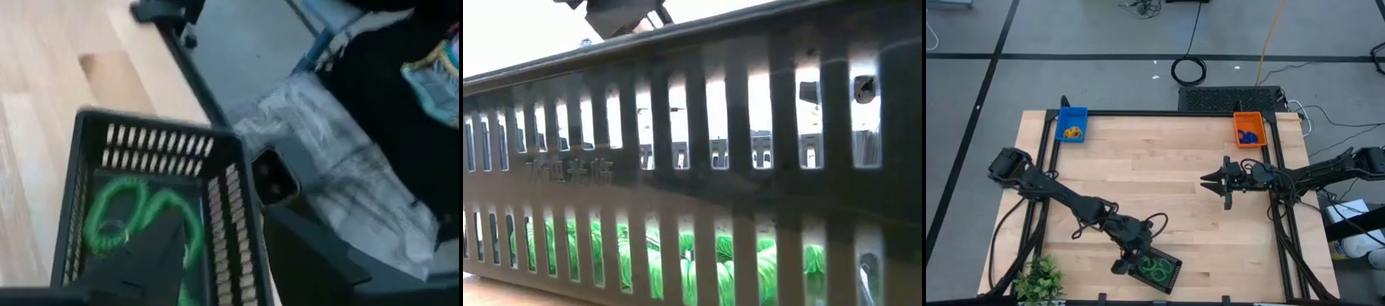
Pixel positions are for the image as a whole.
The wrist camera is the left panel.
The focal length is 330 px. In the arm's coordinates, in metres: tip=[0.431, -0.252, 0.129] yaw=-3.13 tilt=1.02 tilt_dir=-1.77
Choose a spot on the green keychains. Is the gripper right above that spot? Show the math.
Green keychains: pixel (117, 201)
Spot straight below the gripper: (142, 300)
Error right in the image ≈ -0.025 m
Error up in the image ≈ 0.060 m
Image right, in the arm's axes = (cos(yaw), sin(yaw)) = (cos(-3.13), sin(-3.13)) = (-1.000, -0.012)
Image up, in the arm's axes = (-sin(yaw), cos(yaw)) = (0.012, -1.000)
Move = error right × image right + error up × image up = -0.025 × (-1.000, -0.012) + 0.060 × (0.012, -1.000) = (0.026, -0.060) m
Target = tip + move = (0.431, -0.252) + (0.026, -0.060) = (0.457, -0.312) m
Distance to move = √(0.026² + (-0.060)²) = 0.065 m
Lined up (within 0.02 m)? 0.065 ≥ 0.02, so no
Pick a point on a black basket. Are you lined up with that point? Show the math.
Black basket: pixel (152, 135)
Spot straight below the gripper: (142, 300)
Error right in the image ≈ -0.012 m (measured in the arm's xy plane; from this camera angle, the point appears right of the landing spot)
Error up in the image ≈ 0.092 m
Image right, in the arm's axes = (cos(yaw), sin(yaw)) = (cos(-3.13), sin(-3.13)) = (-1.000, -0.012)
Image up, in the arm's axes = (-sin(yaw), cos(yaw)) = (0.012, -1.000)
Move = error right × image right + error up × image up = -0.012 × (-1.000, -0.012) + 0.092 × (0.012, -1.000) = (0.013, -0.092) m
Target = tip + move = (0.431, -0.252) + (0.013, -0.092) = (0.444, -0.344) m
Distance to move = √(0.013² + (-0.092)²) = 0.093 m
Lined up (within 0.02 m)? 0.093 ≥ 0.02, so no
